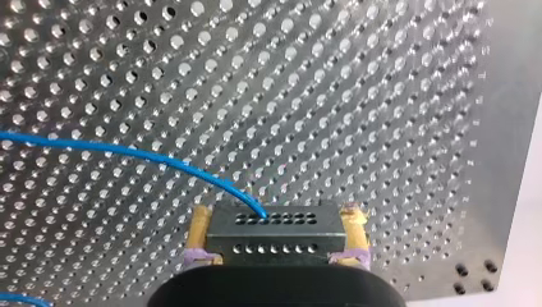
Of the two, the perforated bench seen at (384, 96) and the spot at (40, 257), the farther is the spot at (40, 257).
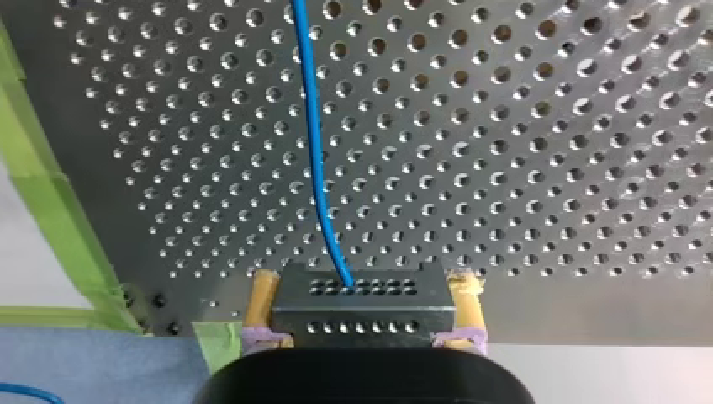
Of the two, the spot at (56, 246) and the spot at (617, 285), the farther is the spot at (56, 246).
